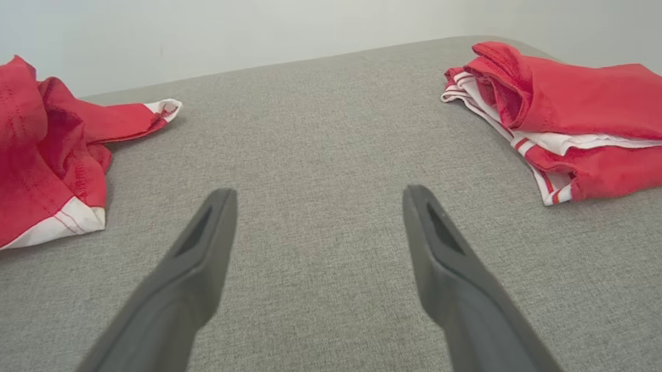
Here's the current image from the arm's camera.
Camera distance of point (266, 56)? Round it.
Approximately 0.66 meters.
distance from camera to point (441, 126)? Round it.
Around 0.32 meters.
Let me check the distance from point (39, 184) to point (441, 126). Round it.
They're about 0.27 meters apart.
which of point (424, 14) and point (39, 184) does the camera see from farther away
Point (424, 14) is deeper.
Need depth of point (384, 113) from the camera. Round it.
Roughly 0.34 meters from the viewpoint.
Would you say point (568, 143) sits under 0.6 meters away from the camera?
Yes.
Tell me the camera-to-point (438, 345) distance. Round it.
I'd estimate 0.19 meters.
